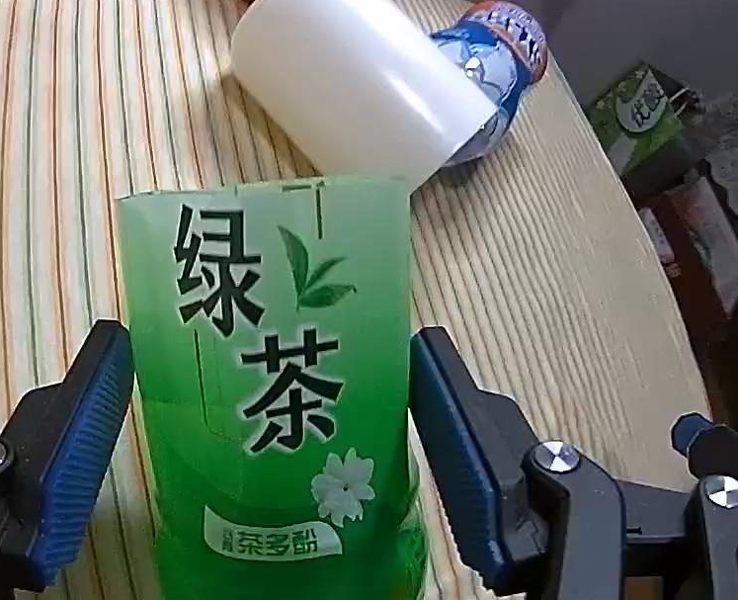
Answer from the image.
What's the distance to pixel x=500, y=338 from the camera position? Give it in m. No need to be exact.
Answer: Its depth is about 0.29 meters.
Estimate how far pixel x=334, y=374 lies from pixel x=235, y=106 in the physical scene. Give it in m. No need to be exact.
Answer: Around 0.17 meters, point to point.
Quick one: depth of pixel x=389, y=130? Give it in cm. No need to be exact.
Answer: Looks like 21 centimeters.
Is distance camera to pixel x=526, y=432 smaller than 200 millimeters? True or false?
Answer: True.
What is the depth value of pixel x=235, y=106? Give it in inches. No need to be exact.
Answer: About 9 inches.
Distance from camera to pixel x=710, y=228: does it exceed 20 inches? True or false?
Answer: True.
